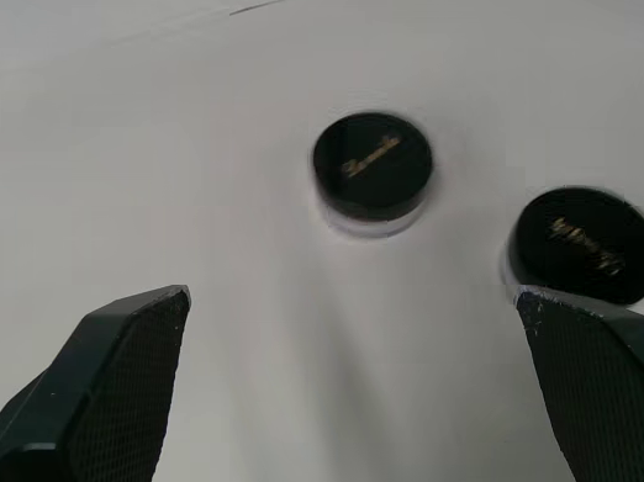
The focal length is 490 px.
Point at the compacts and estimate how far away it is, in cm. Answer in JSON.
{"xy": [370, 168], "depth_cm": 20.3}
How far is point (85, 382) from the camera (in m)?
0.061
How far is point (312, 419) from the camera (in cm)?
18.3
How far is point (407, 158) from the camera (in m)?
0.204
